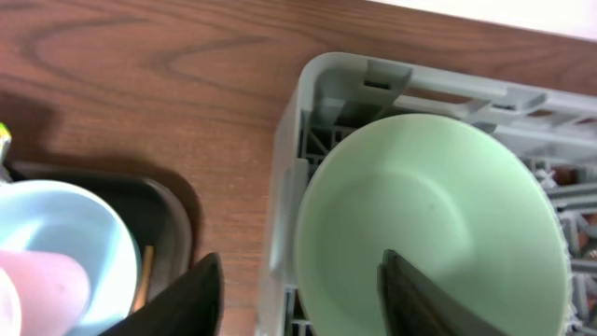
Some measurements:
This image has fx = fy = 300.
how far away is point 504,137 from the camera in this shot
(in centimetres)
I'd say 24.3 cm.
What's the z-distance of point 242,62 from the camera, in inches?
Close to 11.0 in.
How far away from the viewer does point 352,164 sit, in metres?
That's 0.150 m.
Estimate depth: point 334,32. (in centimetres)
Roughly 30.4 cm.
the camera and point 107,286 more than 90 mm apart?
yep
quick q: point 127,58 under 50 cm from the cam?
yep
